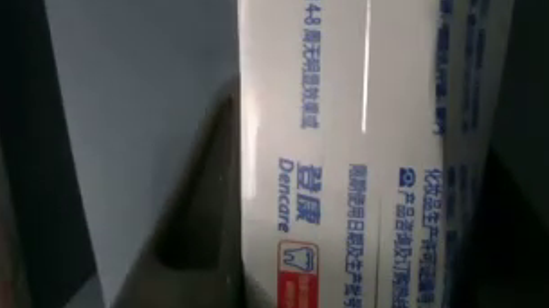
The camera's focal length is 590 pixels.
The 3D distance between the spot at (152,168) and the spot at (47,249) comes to 4.1 centimeters.
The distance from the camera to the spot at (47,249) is 19.1 centimeters.
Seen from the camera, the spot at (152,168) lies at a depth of 20.1 centimeters.
